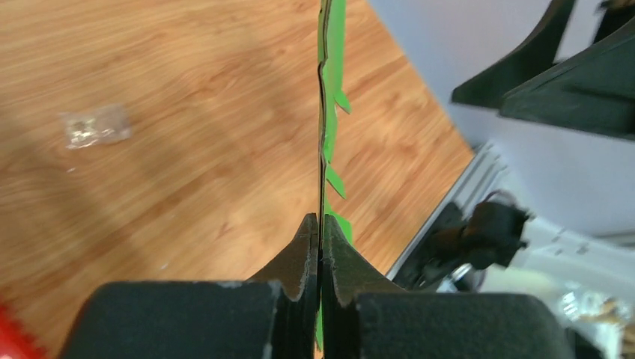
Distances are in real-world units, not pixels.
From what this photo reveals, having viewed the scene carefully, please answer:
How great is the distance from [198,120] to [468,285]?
1.678ft

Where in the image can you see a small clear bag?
(93, 125)

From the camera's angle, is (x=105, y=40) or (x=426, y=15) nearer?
(x=105, y=40)

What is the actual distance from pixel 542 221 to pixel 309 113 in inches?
14.18

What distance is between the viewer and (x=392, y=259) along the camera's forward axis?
19.84 inches

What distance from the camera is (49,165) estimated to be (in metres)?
0.321

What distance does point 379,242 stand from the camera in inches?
19.70

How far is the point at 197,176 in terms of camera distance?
0.390 meters

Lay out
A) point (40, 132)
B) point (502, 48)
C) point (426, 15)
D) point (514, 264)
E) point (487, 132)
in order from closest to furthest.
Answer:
point (40, 132) < point (514, 264) < point (502, 48) < point (426, 15) < point (487, 132)

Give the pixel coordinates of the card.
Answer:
(327, 113)

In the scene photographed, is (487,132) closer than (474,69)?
No

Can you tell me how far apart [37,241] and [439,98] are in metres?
0.728

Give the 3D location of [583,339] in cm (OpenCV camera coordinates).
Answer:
(55.2, 33.3, 67.9)

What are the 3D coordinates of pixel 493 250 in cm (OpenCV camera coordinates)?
(22.6, 9.0, 42.7)

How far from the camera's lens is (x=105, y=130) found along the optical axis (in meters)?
0.354

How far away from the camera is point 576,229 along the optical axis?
0.703 metres

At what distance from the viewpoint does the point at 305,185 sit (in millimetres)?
463

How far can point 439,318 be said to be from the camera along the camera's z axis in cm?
3.1

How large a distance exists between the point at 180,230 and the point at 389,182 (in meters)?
0.333
